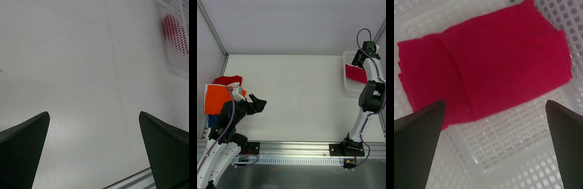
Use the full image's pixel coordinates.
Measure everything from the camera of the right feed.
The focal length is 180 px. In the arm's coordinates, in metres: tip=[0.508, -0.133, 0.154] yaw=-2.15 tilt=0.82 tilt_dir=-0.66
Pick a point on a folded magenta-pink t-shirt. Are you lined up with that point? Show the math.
Folded magenta-pink t-shirt: at (486, 74)
Going straight down, the gripper lands at: (489, 95)
Offset right in the image ≈ -0.004 m
Offset up in the image ≈ 0.027 m
Image right, in the arm's axes = (cos(yaw), sin(yaw)) = (cos(-2.15), sin(-2.15)) = (-0.547, -0.837)
Image up, in the arm's axes = (-sin(yaw), cos(yaw)) = (0.837, -0.547)
Move = offset right × image right + offset up × image up = -0.004 × (-0.547, -0.837) + 0.027 × (0.837, -0.547) = (0.025, -0.011) m
New position = tip + move = (0.508, -0.133) + (0.025, -0.011) = (0.533, -0.144) m
Length of the move = √(0.025² + (-0.011)²) = 0.027 m
Lined up (within 0.02 m)? 0.027 ≥ 0.02, so no
